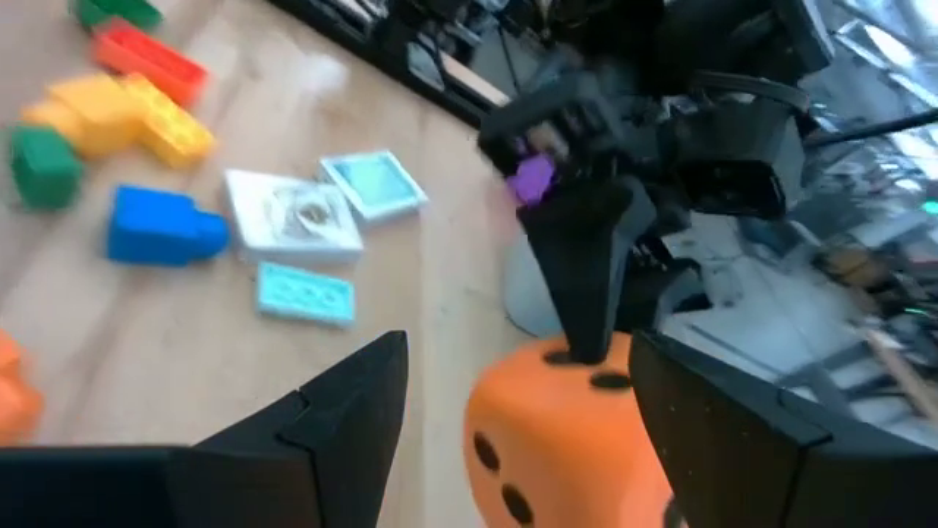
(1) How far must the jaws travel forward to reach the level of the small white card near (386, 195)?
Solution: 32.4 centimeters
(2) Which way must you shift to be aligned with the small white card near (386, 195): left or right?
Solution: left
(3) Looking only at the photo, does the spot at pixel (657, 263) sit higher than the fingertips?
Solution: yes
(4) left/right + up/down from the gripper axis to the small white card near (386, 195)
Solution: left by 8.9 centimeters, then down by 3.6 centimeters
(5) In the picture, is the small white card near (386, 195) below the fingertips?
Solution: no
